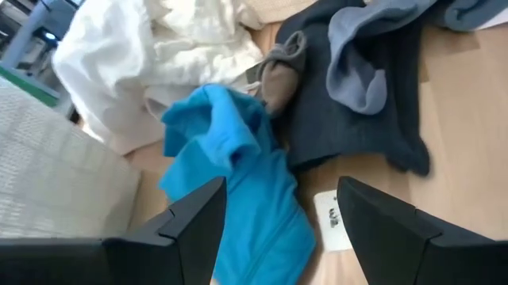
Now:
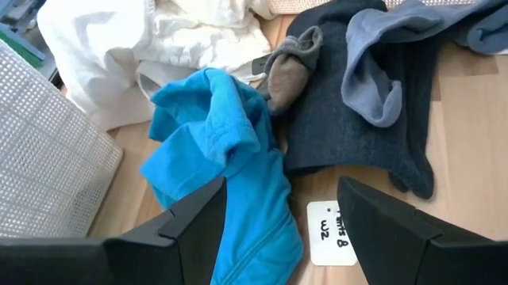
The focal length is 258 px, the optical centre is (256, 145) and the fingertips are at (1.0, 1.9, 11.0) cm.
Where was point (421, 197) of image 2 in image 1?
[419, 174]
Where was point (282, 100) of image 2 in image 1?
[277, 103]
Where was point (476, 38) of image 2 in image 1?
[453, 18]
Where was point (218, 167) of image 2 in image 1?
[227, 172]
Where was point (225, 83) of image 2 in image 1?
[222, 95]
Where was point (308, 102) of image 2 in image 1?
[301, 102]
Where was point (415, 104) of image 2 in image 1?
[403, 88]
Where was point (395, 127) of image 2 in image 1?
[384, 113]
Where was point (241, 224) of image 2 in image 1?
[254, 220]
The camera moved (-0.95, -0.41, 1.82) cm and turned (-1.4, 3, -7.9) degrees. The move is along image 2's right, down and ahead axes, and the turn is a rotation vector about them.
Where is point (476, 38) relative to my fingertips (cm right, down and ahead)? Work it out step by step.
Same point in image 1: (453, 18)
Lens distortion: small
Without the rotation = (453, 18) rotated by (1.4, -3, 7.9) degrees = (450, 42)
Shift in x = 450 - 476 = -26 px
Pixels from centre = 450 - 256 = 194 px
Depth = (focal length × move right - pixels from centre × move ahead) / shift = (258 × (-0.95) - 194 × 1.82) / (-26) = (-245.1 - 353.08) / (-26) = -598.18 / (-26) = 23.0 cm
Right of the camera ≈ 19.9 cm
Down from the camera ≈ -9.7 cm
Offset = (right, down, depth) - fingertips = (19.9, -9.7, 23.0) - (1.0, 1.9, 11.0) = (18.9, -11.6, 12.0) cm
If I closed now, would that point be between the fingertips? no
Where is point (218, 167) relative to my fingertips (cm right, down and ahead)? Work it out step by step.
Same point in image 1: (227, 172)
Lens distortion: small
Without the rotation = (227, 172) rotated by (1.4, -3, 7.9) degrees = (210, 161)
Shift in x = 210 - 218 = -8 px, too small to triangulate
Depth by eye ≈ 24.1 cm
Right of the camera = (x - centre x) × depth / focal length = (218 - 256) × 24.1 / 258 = -3.5 cm
Down from the camera = (y - centre y) × depth / focal length = (167 - 145) × 24.1 / 258 = 2.1 cm
Offset = (right, down, depth) - fingertips = (-3.5, 2.1, 24.1) - (1.0, 1.9, 11.0) = (-4.5, 0.2, 13.1) cm
If I closed now, would that point be between the fingertips? no
